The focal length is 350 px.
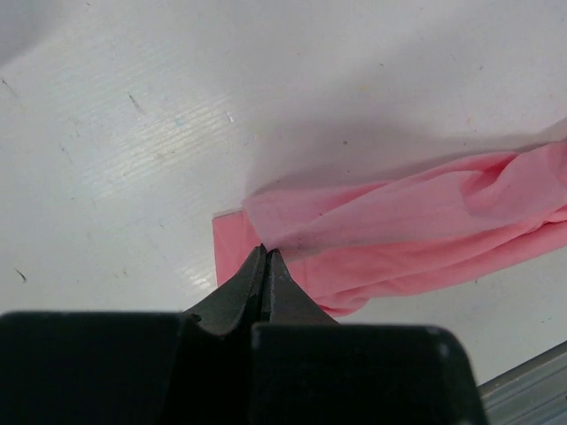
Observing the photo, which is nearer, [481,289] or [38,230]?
[38,230]

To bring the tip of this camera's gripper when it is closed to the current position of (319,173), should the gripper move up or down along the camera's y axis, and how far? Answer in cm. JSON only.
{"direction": "up", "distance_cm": 5.1}

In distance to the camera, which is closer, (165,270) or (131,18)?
(131,18)

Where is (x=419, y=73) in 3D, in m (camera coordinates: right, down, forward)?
(0.106, -0.110, 0.267)

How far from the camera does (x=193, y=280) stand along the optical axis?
11.35 inches

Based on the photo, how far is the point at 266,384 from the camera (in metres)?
0.03

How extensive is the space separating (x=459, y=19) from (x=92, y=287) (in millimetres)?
357

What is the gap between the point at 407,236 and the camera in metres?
0.28

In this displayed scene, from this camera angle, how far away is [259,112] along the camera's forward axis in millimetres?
262

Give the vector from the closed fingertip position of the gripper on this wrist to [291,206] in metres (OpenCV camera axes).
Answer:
(0.014, -0.024, 0.124)

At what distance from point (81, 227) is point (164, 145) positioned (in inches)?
3.66

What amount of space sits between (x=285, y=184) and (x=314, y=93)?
7.3 cm

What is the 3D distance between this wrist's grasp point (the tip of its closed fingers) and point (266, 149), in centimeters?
13.8

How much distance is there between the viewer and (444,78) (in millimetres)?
270

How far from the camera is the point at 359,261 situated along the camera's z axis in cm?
28.1

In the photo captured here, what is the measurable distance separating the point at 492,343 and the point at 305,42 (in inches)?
12.80

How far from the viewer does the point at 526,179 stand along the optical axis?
278mm

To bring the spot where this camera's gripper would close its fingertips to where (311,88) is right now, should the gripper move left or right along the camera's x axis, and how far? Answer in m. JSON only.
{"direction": "right", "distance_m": 0.028}

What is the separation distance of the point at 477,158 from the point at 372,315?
161 mm

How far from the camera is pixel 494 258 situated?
292 millimetres

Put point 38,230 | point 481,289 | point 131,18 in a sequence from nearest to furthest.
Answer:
point 131,18 < point 38,230 < point 481,289

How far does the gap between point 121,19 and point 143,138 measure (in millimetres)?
82

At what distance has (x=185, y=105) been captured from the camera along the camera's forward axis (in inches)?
10.08

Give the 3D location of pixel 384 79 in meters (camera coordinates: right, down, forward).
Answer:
(0.079, -0.104, 0.265)

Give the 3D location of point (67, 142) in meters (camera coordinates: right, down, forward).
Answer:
(-0.158, -0.054, 0.253)

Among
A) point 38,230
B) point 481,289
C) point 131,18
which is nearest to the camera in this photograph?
point 131,18

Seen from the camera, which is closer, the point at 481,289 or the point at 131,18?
the point at 131,18
